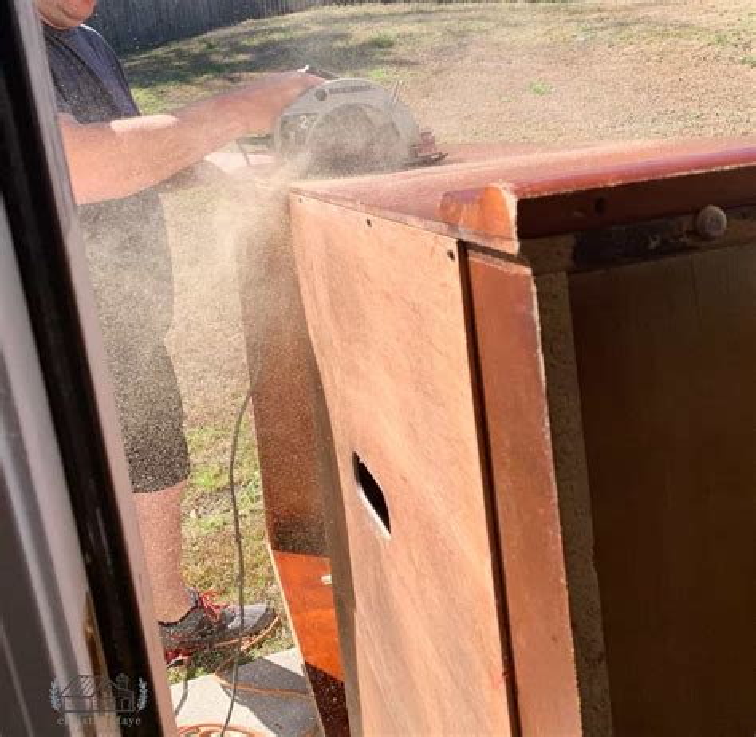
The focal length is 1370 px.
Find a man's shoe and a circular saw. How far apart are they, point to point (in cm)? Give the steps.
Man's shoe: at (211, 626), depth ≈ 306.1 cm
Circular saw: at (351, 131), depth ≈ 260.7 cm
Gap across the image ≈ 107.9 cm
Depth gap = 306.1 - 260.7 = 45.4 cm
Total distance = √(gap across the image² + depth gap²) = √(107.9² + 45.4²) = 117.1 cm
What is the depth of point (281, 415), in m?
2.599
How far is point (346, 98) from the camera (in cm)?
255.1
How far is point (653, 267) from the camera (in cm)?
147.9
